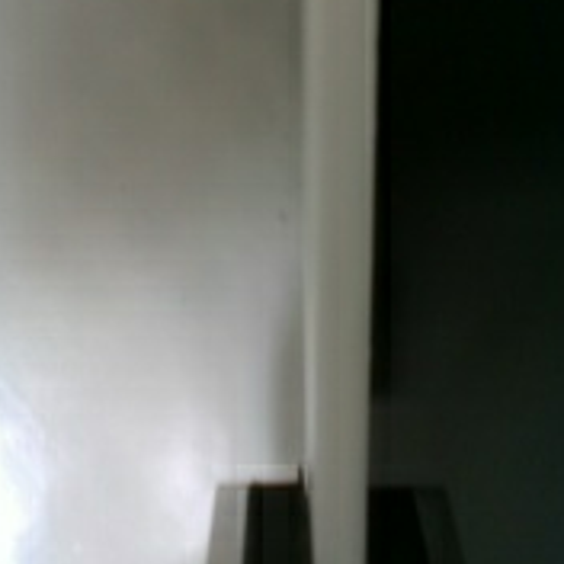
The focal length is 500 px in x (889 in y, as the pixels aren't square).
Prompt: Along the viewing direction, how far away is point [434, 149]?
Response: About 101 mm

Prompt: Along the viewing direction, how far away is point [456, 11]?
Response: About 95 mm

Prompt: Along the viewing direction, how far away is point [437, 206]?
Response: About 104 mm

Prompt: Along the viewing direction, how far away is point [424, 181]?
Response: About 102 mm

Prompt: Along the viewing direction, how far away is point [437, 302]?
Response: About 108 mm

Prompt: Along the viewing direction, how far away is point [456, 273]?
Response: About 107 mm

